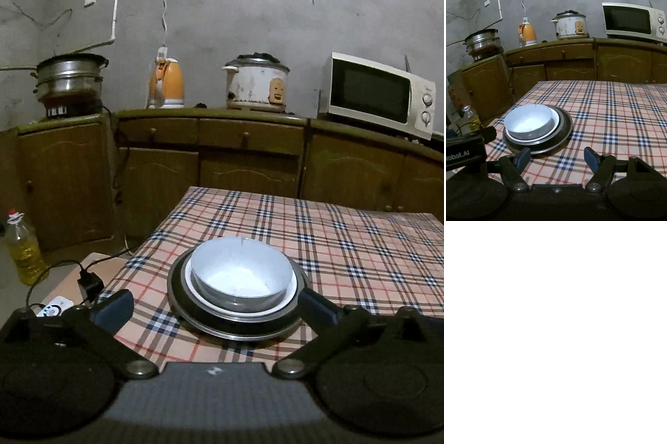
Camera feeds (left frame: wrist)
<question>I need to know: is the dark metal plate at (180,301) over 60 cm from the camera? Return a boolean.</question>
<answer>False</answer>
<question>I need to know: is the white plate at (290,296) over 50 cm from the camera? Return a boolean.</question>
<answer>False</answer>
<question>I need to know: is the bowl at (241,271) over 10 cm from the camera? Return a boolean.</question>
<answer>True</answer>
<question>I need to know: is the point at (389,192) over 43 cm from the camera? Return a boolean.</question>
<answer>True</answer>
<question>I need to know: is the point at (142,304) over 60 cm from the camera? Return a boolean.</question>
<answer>False</answer>
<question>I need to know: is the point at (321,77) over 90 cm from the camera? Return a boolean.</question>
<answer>True</answer>
